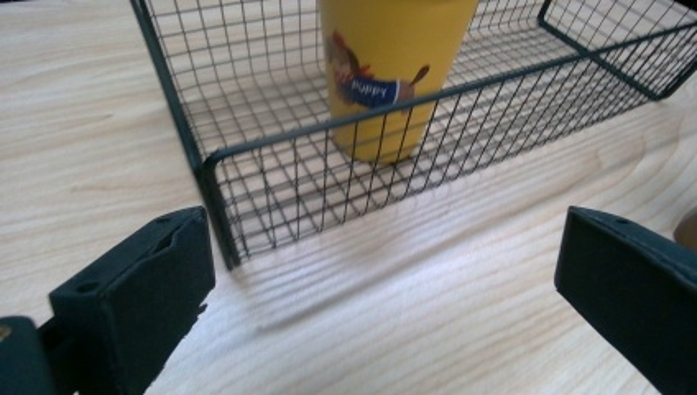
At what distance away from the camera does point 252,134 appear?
0.765 ft

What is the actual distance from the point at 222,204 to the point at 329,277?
7.1 centimetres

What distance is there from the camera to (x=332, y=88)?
0.194 metres

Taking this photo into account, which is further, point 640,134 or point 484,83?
point 640,134

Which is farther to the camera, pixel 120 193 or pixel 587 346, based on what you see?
pixel 120 193

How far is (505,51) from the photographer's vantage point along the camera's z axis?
32.7 centimetres

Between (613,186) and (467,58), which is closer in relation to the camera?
(613,186)

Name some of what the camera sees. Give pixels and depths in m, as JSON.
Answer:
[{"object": "yellow cup", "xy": [387, 74], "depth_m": 0.166}]

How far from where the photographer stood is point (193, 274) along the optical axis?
0.077 metres

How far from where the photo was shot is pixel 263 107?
250mm

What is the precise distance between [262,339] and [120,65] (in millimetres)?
236

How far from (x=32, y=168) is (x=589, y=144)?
14.26 inches

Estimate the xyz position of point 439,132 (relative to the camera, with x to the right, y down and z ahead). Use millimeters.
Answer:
(64, -46, 250)

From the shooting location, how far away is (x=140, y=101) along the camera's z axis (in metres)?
0.243

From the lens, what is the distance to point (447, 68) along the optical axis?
0.180 m

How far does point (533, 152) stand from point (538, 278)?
100mm

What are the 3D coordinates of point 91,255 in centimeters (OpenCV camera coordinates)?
(-12.7, 2.8, 17.4)

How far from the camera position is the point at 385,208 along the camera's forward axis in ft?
0.682
